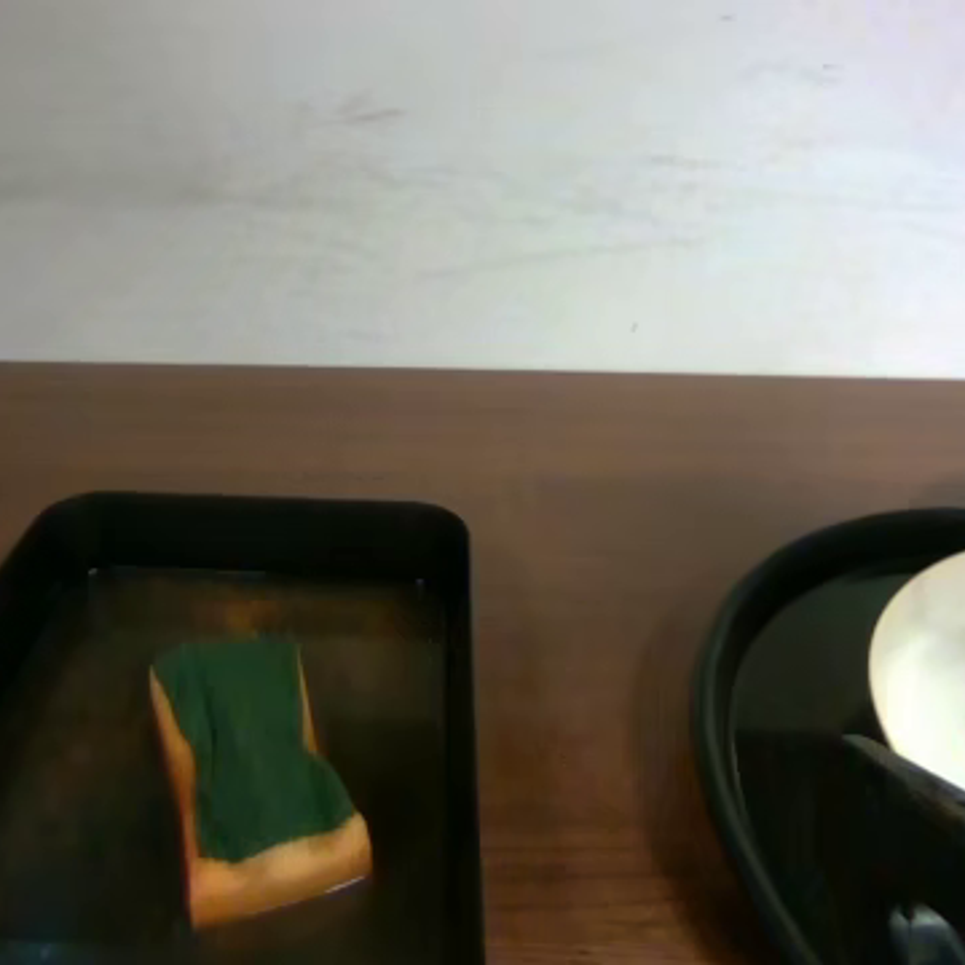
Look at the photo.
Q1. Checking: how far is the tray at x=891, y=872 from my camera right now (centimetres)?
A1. 8.0 centimetres

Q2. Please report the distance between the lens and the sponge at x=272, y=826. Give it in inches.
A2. 10.3 inches

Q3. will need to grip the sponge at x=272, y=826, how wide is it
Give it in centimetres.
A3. 4.9 centimetres

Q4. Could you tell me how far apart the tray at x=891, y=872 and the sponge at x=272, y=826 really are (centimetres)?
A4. 20.9 centimetres

